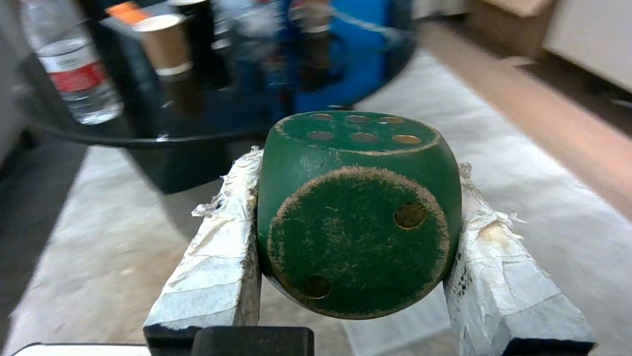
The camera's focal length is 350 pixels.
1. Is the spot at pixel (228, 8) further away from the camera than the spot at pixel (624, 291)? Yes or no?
yes
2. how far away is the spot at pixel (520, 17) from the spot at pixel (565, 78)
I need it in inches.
approx. 14.3 inches
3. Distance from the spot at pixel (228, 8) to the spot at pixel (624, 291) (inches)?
approx. 48.7 inches
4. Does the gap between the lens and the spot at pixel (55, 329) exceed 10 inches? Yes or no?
yes
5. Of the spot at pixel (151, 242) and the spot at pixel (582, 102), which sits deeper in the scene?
the spot at pixel (582, 102)
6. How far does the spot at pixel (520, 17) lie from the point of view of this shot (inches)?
approx. 63.2 inches
